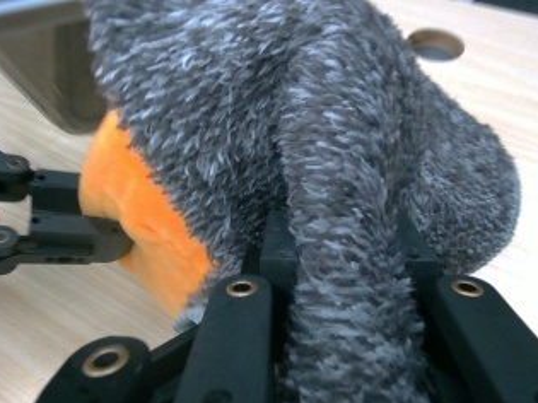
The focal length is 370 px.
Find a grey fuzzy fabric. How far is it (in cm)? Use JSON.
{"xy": [349, 171], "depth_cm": 7.8}
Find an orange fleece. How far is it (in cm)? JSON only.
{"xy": [144, 231], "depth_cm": 12.2}
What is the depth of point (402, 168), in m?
0.10
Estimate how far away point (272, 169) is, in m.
0.09
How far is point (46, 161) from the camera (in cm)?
26.0
